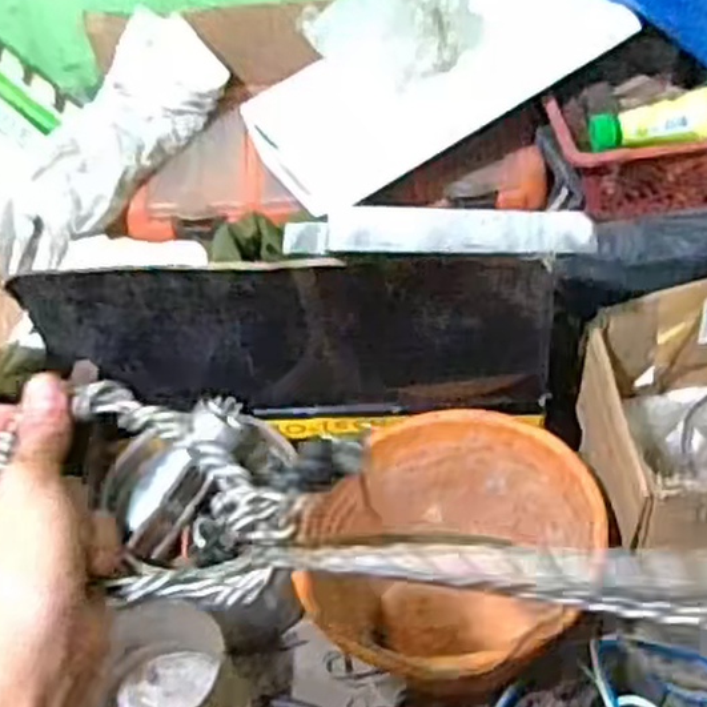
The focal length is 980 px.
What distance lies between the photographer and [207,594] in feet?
1.331

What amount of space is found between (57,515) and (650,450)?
690 millimetres

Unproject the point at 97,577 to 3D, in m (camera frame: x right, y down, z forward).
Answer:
(-0.104, 0.093, 0.404)

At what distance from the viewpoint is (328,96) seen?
3.016 ft

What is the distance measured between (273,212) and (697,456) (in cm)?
46.7

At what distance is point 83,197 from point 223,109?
0.182 meters

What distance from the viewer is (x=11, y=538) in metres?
0.383

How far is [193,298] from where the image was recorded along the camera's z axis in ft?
2.620

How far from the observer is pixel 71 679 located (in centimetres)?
37.1

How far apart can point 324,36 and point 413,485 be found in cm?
41.7

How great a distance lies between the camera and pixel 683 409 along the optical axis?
940mm

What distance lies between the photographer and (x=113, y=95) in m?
0.995

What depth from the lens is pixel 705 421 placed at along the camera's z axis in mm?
937

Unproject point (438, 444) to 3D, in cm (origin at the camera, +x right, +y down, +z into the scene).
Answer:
(7.8, 8.3, 88.0)

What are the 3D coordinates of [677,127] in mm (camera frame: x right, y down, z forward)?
(281, -194, 850)

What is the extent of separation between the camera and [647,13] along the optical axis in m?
0.879
